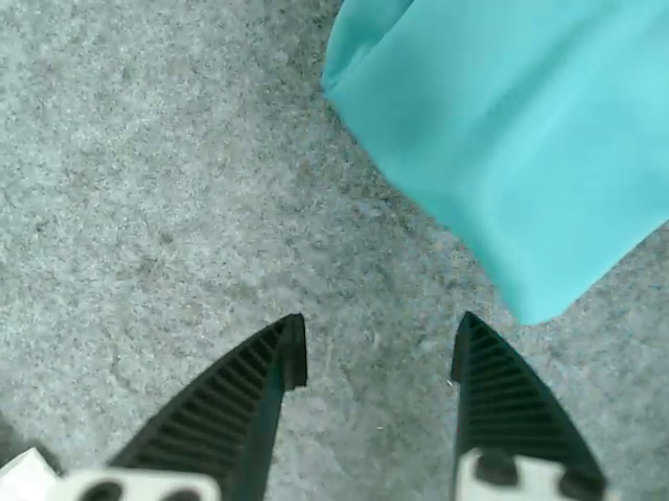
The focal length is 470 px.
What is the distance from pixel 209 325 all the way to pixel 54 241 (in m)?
0.08

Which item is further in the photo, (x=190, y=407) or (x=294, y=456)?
(x=294, y=456)

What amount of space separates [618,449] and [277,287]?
7.44 inches

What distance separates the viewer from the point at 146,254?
0.22 metres

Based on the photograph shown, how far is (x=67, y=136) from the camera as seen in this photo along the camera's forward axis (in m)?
0.20

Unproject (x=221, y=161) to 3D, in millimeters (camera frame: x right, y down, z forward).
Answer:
(-49, -39, 206)

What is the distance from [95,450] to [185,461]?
196 millimetres

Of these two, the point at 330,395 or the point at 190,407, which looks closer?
the point at 190,407

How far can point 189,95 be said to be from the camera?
0.655 ft

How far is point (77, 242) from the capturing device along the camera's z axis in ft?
0.71

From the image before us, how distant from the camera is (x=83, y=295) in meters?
0.22

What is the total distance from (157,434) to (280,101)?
0.15 meters

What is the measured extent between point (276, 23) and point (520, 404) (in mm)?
169

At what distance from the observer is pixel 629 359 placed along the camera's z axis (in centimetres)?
22.5

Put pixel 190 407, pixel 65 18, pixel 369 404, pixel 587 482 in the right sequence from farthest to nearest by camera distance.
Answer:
pixel 369 404
pixel 65 18
pixel 190 407
pixel 587 482

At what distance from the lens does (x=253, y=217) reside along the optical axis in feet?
0.69

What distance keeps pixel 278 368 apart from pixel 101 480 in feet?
0.16

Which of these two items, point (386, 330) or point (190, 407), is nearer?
point (190, 407)

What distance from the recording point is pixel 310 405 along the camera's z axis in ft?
0.76

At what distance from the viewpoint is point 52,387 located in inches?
9.16

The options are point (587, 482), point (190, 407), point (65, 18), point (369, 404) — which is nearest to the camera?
point (587, 482)

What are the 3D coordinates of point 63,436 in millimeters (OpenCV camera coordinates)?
(-136, 94, 239)

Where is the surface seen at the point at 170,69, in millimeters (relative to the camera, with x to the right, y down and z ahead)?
(-67, -76, 197)
